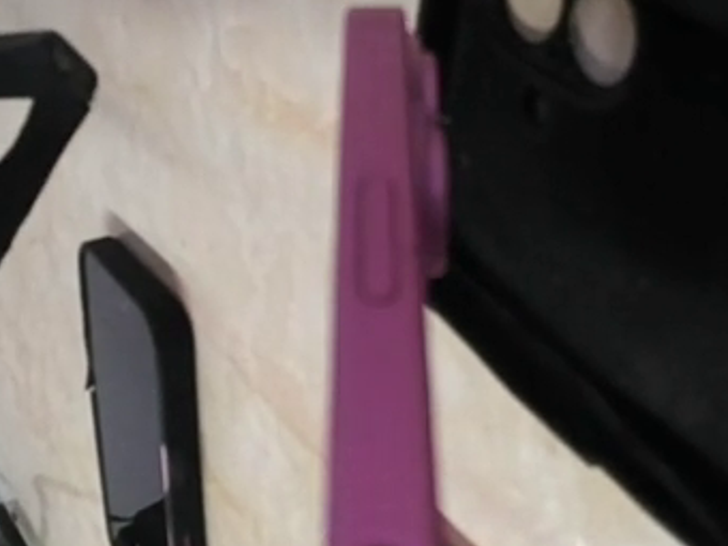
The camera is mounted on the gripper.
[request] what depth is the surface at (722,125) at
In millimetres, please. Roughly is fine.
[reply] approx. 144 mm
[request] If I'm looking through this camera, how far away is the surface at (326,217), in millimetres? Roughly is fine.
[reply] approx. 252 mm
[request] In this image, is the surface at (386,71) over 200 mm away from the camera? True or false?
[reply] false
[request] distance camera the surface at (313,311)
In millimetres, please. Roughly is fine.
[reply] approx. 269 mm
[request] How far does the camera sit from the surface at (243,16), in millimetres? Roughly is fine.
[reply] approx. 265 mm
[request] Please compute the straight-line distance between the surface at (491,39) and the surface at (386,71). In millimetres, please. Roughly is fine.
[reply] approx. 78 mm
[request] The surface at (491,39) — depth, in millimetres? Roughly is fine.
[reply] approx. 183 mm
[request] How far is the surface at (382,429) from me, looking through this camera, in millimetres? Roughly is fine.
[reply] approx. 73 mm
